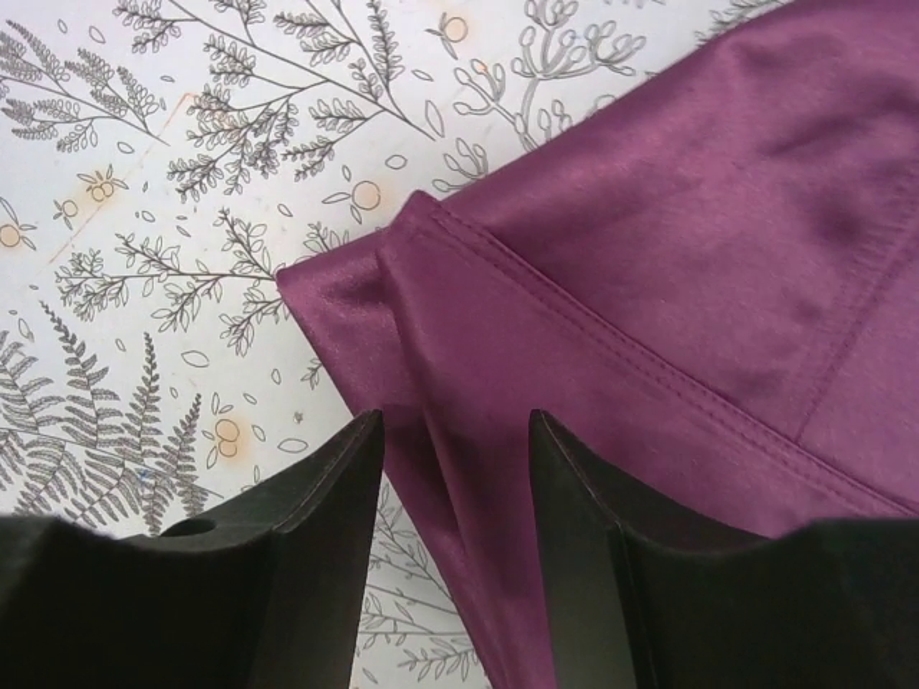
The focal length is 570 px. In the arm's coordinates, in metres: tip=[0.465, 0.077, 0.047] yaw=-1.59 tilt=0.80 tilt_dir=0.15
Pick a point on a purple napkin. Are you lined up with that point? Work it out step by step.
Purple napkin: at (687, 279)
Spot straight below the gripper: (460, 417)
Error right in the picture ≈ 0.061 m
Error up in the picture ≈ 0.038 m
Picture right, in the arm's axes = (cos(yaw), sin(yaw)) = (cos(-1.59), sin(-1.59)) = (-0.019, -1.000)
Picture up, in the arm's axes = (-sin(yaw), cos(yaw)) = (1.000, -0.019)
Move = error right × picture right + error up × picture up = 0.061 × (-0.019, -1.000) + 0.038 × (1.000, -0.019) = (0.037, -0.062) m
Goal = tip + move = (0.465, 0.077) + (0.037, -0.062) = (0.502, 0.015) m
Length of the move = √(0.037² + (-0.062)²) = 0.072 m
Lined up (within 0.02 m)? 0.072 ≥ 0.02, so no
